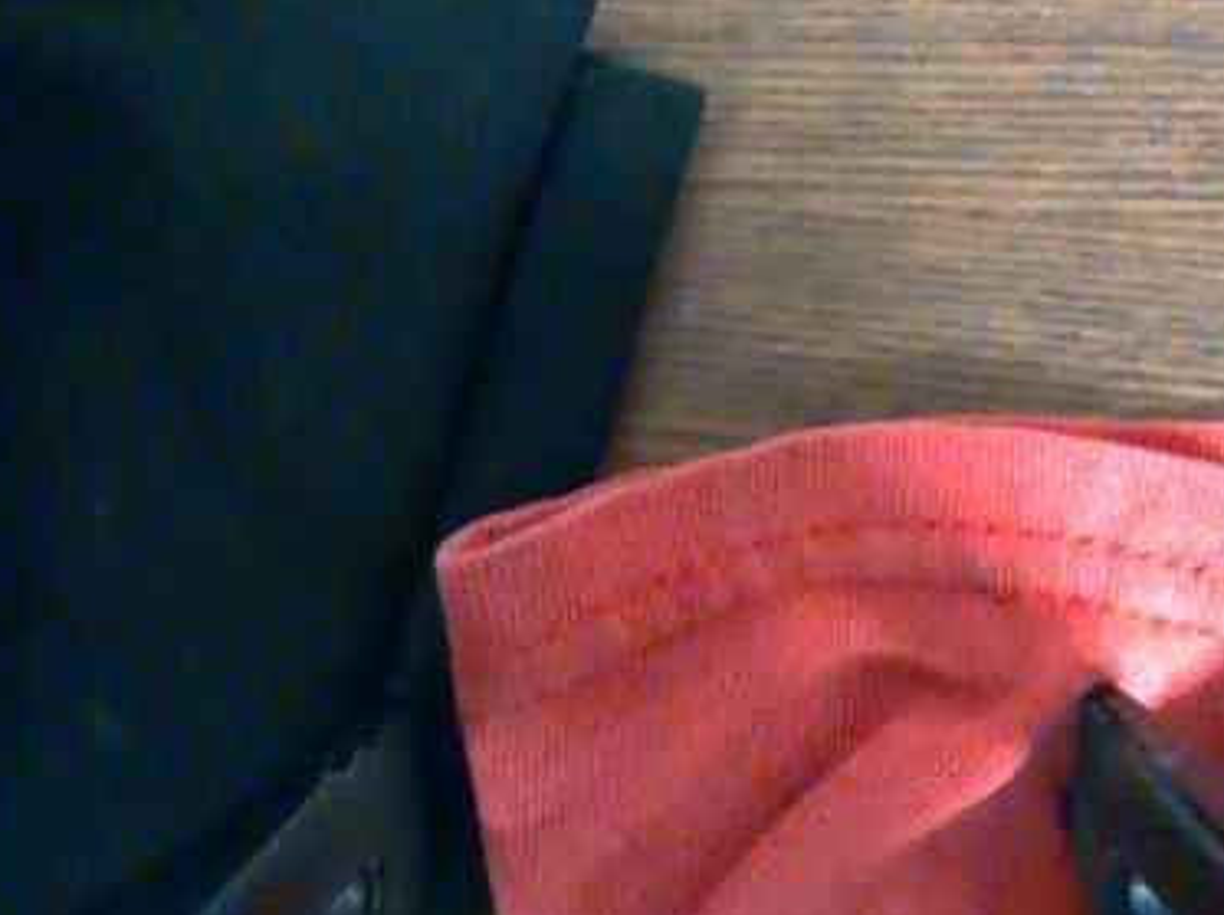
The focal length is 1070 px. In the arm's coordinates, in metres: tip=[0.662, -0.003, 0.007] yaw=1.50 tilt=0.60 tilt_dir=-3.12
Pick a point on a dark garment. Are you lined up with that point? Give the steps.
Dark garment: pixel (195, 178)
Going straight down, the gripper lands at: (743, 749)
Offset right in the picture: about -0.051 m
Offset up in the picture: about 0.051 m
Picture right, in the arm's axes = (cos(yaw), sin(yaw)) = (cos(1.50), sin(1.50)) = (0.071, 0.997)
Picture up, in the arm's axes = (-sin(yaw), cos(yaw)) = (-0.997, 0.071)
Move = offset right * picture right + offset up * picture up = -0.051 * (0.071, 0.997) + 0.051 * (-0.997, 0.071) = (-0.054, -0.047) m
Goal = tip + move = (0.662, -0.003) + (-0.054, -0.047) = (0.608, -0.050) m
Length of the move = sqrt((-0.054)^2 + (-0.047)^2) = 0.072 m
Lined up (within 0.02 m)? 0.072 >= 0.02, so no
